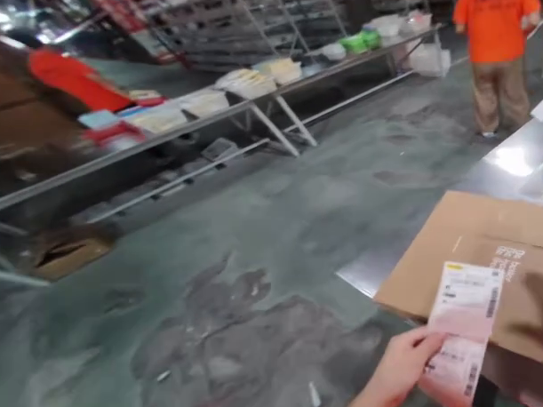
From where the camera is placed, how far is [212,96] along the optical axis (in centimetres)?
252.2

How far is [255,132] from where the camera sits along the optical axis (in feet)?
12.837

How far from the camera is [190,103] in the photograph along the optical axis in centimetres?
251.2

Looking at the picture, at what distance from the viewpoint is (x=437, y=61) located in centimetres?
299.6

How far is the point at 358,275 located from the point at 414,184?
90.3 centimetres

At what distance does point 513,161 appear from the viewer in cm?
80.3

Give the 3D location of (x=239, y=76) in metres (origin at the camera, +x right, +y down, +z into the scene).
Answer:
(-0.200, -1.288, 2.633)

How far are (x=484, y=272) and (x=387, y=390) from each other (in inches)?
8.17

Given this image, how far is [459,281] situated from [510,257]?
0.677 feet

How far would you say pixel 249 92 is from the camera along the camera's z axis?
254.7cm

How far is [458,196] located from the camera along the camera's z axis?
0.538 metres

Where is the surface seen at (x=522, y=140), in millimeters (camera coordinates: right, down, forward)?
(907, -354, 839)

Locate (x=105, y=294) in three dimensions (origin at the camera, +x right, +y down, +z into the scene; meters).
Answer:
(-0.918, 0.768, 2.487)

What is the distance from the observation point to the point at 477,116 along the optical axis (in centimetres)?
181.6

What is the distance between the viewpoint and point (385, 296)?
499mm
